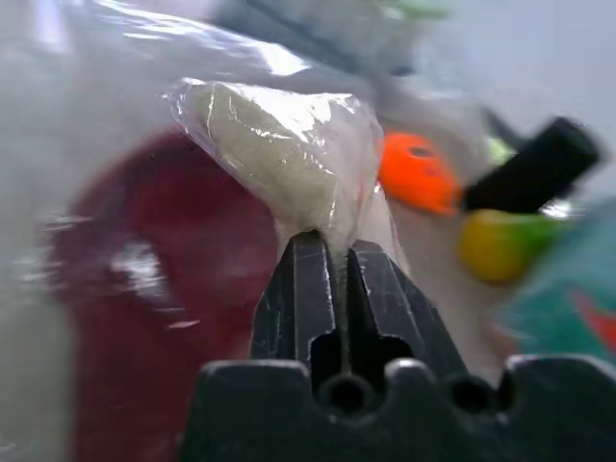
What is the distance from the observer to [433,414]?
0.053m

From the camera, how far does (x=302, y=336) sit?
0.207 ft

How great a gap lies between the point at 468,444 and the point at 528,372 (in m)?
0.018

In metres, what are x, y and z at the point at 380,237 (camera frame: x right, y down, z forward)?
(0.022, 0.002, 0.108)

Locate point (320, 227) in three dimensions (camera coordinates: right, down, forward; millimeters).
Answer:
(4, -1, 94)

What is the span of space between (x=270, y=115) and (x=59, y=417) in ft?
0.550

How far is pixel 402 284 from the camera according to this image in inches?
2.96

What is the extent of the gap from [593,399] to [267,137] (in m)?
0.086

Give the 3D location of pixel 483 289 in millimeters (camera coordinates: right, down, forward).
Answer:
(148, 49, 310)

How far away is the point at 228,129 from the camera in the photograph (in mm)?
104

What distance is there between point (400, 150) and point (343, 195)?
0.259 metres

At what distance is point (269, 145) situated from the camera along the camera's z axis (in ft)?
0.332

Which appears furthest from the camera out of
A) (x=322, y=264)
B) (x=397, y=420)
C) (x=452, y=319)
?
(x=452, y=319)

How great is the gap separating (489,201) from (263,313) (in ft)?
1.005

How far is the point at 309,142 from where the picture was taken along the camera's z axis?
0.338 feet

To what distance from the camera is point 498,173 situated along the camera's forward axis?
32.0 centimetres

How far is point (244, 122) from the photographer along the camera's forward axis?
0.104 meters

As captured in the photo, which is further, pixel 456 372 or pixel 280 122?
pixel 280 122

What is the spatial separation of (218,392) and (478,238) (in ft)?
0.951

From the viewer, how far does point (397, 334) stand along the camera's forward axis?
0.213 feet

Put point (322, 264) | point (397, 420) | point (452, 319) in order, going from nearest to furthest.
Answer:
point (397, 420), point (322, 264), point (452, 319)

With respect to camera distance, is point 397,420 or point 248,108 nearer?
point 397,420

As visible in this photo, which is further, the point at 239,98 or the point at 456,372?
the point at 239,98
